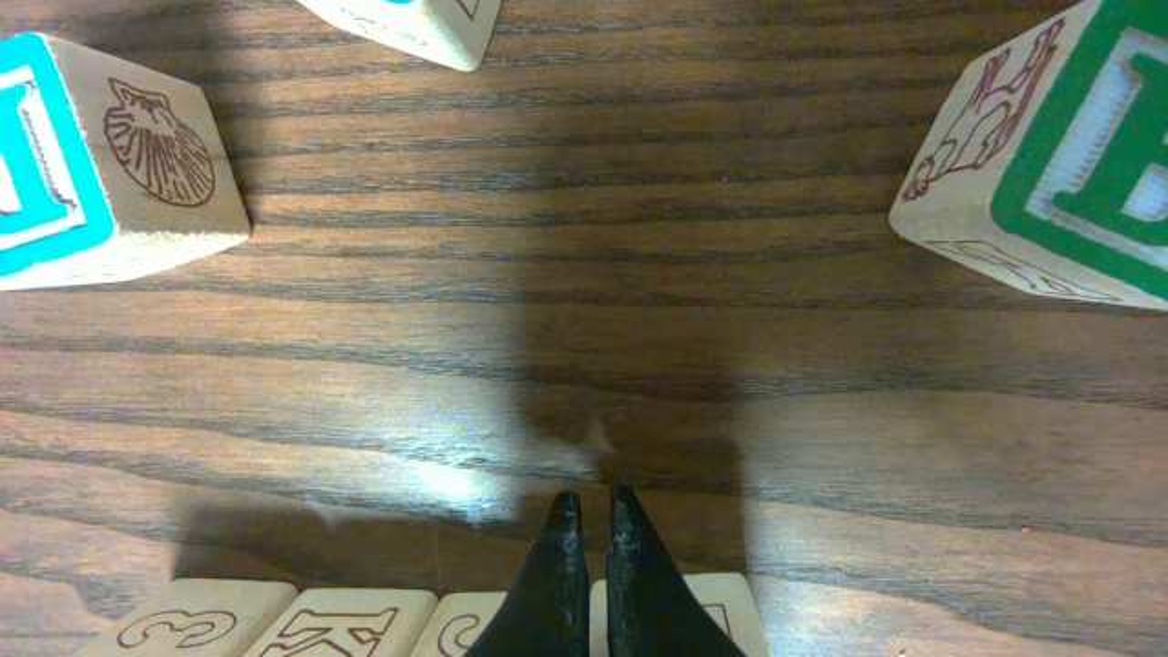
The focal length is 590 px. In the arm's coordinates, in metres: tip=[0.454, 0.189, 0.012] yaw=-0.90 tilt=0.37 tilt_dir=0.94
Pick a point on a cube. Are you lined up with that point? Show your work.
Cube: at (1032, 199)
Going straight down, the gripper lands at: (587, 501)
Offset right in the image ≈ 0.057 m
Offset up in the image ≈ 0.052 m
Image right, in the arm's axes = (cos(yaw), sin(yaw)) = (cos(-0.90), sin(-0.90)) = (0.622, -0.783)
Image up, in the arm's axes = (-sin(yaw), cos(yaw)) = (0.783, 0.622)
Move = offset right × image right + offset up × image up = 0.057 × (0.622, -0.783) + 0.052 × (0.783, 0.622) = (0.076, -0.012) m
Goal = tip + move = (0.454, 0.189) + (0.076, -0.012) = (0.530, 0.177) m
Length of the move = √(0.076² + (-0.012)²) = 0.077 m
Lined up (within 0.02 m)? 0.077 ≥ 0.02, so no
